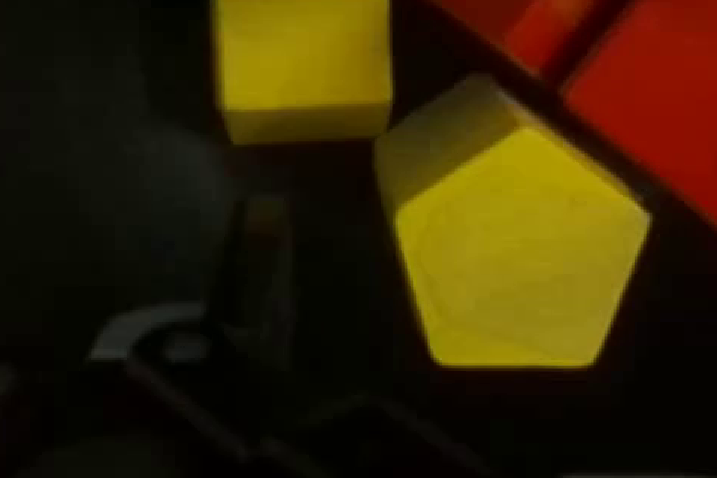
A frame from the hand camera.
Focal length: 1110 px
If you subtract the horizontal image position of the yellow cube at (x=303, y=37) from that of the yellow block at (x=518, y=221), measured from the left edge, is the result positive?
Yes
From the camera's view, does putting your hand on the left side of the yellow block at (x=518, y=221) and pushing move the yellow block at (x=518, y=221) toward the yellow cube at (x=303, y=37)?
No
